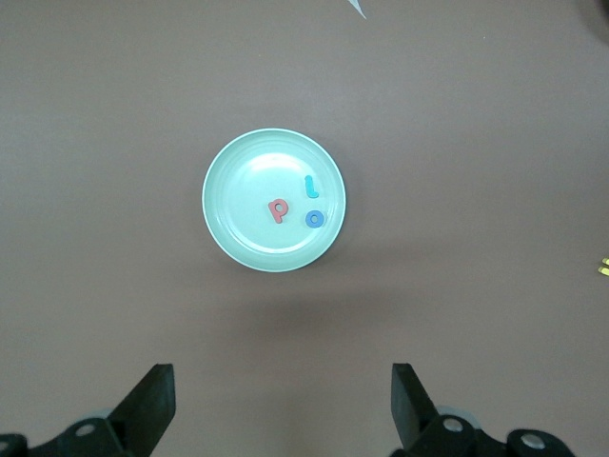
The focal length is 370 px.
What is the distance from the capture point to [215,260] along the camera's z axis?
545 mm

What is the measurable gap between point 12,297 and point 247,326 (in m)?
0.364

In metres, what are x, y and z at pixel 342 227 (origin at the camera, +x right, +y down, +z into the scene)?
(0.050, -0.008, 0.533)

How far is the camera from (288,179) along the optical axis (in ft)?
1.709

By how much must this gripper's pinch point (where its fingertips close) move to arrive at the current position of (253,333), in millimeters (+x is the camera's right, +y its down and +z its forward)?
(-72, 91, 397)

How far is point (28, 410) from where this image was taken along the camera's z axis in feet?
1.933

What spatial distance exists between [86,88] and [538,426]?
33.20 inches

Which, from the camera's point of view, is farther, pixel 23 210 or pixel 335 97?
pixel 23 210

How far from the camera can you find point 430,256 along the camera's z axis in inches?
21.15

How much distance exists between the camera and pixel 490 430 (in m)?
0.576

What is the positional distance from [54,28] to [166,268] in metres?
0.362

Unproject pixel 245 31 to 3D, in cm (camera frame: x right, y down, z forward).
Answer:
(-8.3, -27.2, 49.6)

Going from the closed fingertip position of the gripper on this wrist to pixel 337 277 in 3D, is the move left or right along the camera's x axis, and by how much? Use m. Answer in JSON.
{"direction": "right", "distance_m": 0.054}

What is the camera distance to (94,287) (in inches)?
21.86

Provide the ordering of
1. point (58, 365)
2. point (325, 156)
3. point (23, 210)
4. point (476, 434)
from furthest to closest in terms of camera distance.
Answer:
point (58, 365)
point (23, 210)
point (325, 156)
point (476, 434)

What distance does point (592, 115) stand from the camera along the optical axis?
503 mm

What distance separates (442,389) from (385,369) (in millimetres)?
95

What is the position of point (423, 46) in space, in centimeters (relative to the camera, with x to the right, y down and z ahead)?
(15.7, -25.2, 49.4)

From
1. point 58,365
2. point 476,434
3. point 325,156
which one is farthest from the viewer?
point 58,365

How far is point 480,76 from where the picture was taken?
1.635 feet

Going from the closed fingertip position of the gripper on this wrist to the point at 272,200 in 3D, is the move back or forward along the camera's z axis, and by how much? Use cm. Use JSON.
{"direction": "forward", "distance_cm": 36.1}

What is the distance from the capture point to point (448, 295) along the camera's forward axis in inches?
21.48

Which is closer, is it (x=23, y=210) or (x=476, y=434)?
(x=476, y=434)

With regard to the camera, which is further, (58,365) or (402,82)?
(58,365)

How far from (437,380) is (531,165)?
0.346 meters

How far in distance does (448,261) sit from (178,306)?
0.408 m

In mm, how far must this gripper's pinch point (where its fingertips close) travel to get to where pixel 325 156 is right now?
371
